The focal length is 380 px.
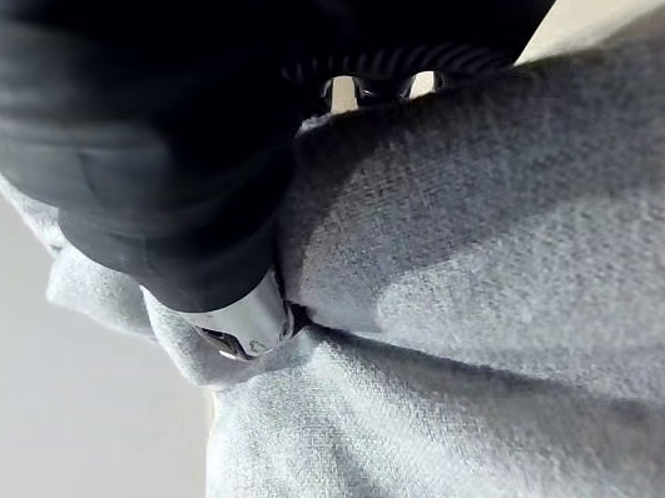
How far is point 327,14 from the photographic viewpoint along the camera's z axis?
0.156 feet

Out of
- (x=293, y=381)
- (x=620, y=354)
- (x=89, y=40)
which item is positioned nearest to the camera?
(x=89, y=40)

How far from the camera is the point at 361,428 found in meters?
0.09

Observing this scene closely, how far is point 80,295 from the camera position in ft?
0.37

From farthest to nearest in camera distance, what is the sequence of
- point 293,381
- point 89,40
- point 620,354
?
point 293,381 → point 620,354 → point 89,40

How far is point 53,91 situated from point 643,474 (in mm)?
98

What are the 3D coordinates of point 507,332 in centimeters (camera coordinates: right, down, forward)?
(3.2, 1.5, 6.9)

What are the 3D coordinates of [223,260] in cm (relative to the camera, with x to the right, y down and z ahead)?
(-1.9, 0.2, 6.5)

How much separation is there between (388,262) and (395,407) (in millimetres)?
34

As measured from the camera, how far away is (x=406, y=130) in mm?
70

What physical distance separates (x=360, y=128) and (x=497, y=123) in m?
0.02

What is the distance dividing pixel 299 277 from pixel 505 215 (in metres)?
0.04

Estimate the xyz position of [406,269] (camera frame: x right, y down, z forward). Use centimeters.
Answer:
(1.3, 0.4, 6.8)

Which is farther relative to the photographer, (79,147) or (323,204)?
(323,204)

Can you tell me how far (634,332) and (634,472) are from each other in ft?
0.08

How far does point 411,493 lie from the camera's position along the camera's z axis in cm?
7.9

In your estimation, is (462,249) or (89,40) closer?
(89,40)

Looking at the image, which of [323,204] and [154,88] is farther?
[323,204]

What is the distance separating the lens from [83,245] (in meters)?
0.07

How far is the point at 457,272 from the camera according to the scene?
0.07m

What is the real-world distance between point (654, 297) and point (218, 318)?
0.08 meters

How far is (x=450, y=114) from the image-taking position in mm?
69

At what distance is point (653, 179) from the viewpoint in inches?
2.23
